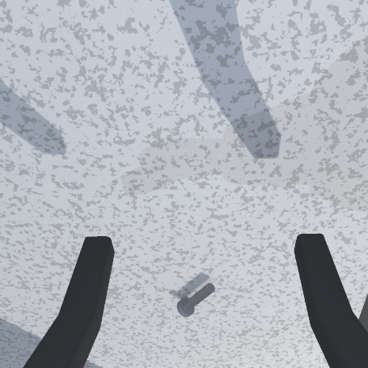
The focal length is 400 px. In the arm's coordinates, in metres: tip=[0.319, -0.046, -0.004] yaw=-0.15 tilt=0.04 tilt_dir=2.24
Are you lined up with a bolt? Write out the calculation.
Bolt: at (189, 303)
Where the gripper would land: (204, 193)
Offset right in the picture ≈ -0.008 m
Offset up in the picture ≈ -0.071 m
Picture right, in the arm's axes = (cos(yaw), sin(yaw)) = (cos(-0.15), sin(-0.15)) = (0.989, -0.149)
Picture up, in the arm's axes = (-sin(yaw), cos(yaw)) = (0.149, 0.989)
Move = offset right * picture right + offset up * picture up = -0.008 * (0.989, -0.149) + (-0.071) * (0.149, 0.989) = (-0.018, -0.069) m
Goal = tip + move = (0.319, -0.046) + (-0.018, -0.069) = (0.301, -0.115) m
Length of the move = sqrt((-0.018)^2 + (-0.069)^2) = 0.071 m
Lined up (within 0.02 m)? 0.071 >= 0.02, so no
